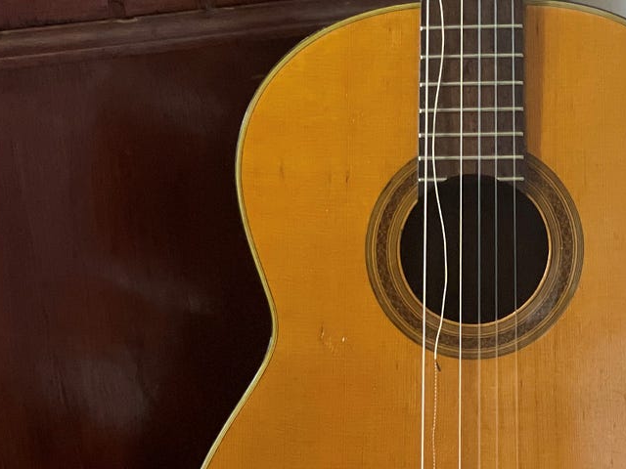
### Is the breadth of the sound hole smaller than 0.05 m? Return a boolean.
False

### Depth reading at the fret wire at pixel column 476, row 83? No need to be exact. Tell me briefly.
I'd say 0.80 m.

### Longest visible extent of the fret wire at pixel column 476, row 83? No need to be exact. Tell me briefly.
About 0.06 m.

### Compute the depth of the sound hole in camera coordinates. No need to be exact. Tell me briefly.
About 0.83 m from the camera.

### How far off is the sound hole at pixel column 474, row 249 from the fret wire at pixel column 476, row 83? No need to be exact. Tell me briefly.
I get 0.10 m.

